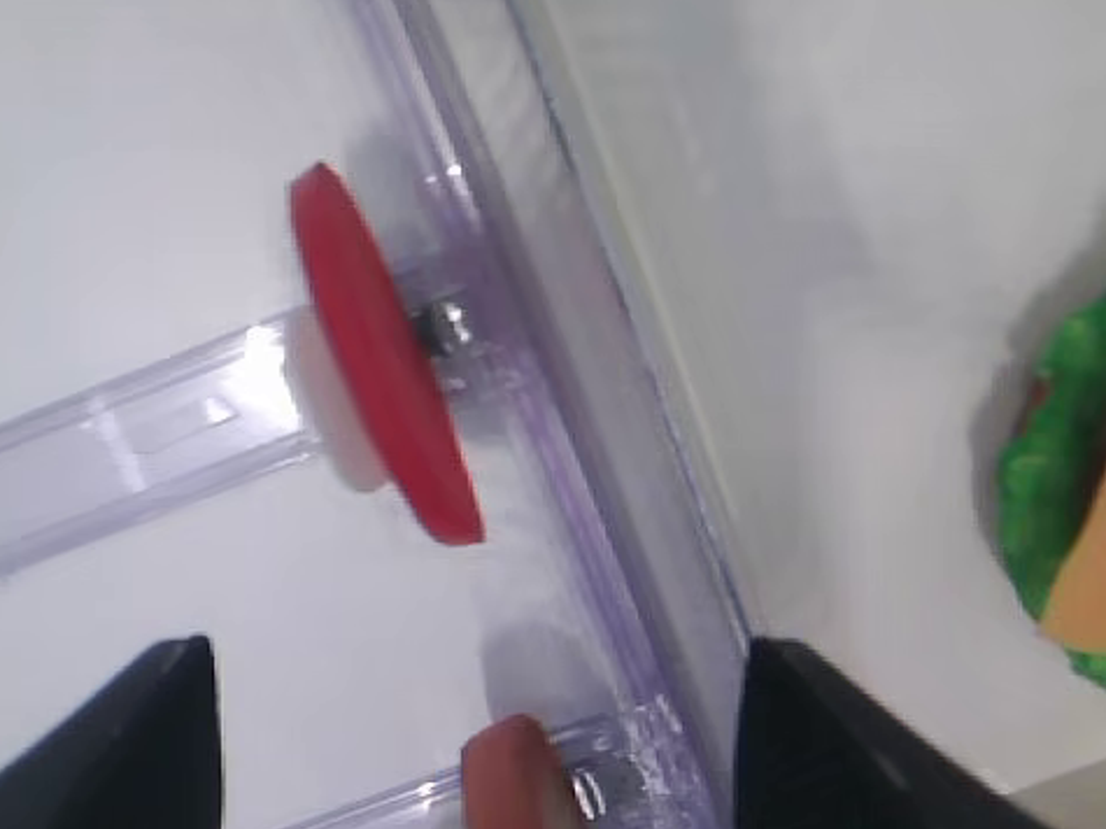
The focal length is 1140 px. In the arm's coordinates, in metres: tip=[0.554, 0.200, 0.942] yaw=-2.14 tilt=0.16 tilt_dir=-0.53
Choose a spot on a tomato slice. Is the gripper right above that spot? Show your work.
Tomato slice: at (387, 378)
Spot straight below the gripper: (475, 463)
Gap right in the image: about -0.014 m
Gap up in the image: about 0.020 m
Image right, in the arm's axes = (cos(yaw), sin(yaw)) = (cos(-2.14), sin(-2.14)) = (-0.539, -0.842)
Image up, in the arm's axes = (-sin(yaw), cos(yaw)) = (0.842, -0.539)
Move = gap right * image right + gap up * image up = -0.014 * (-0.539, -0.842) + 0.020 * (0.842, -0.539) = (0.024, 0.001) m
New position = tip + move = (0.554, 0.200) + (0.024, 0.001) = (0.578, 0.201) m
Length of the move = sqrt(0.024^2 + 0.001^2) = 0.024 m
Lined up (within 0.02 m)? 0.024 >= 0.02, so no
